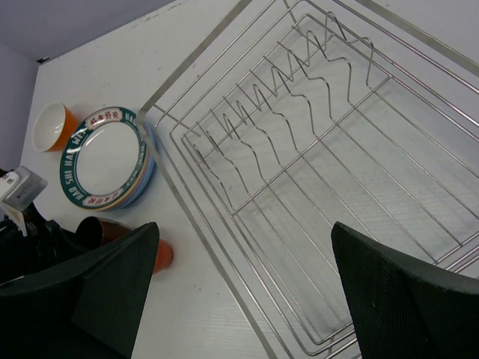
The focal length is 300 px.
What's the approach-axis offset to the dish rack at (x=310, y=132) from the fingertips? Roughly 24 cm ahead of the tips.
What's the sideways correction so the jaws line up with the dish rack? From here, 9 cm to the right.
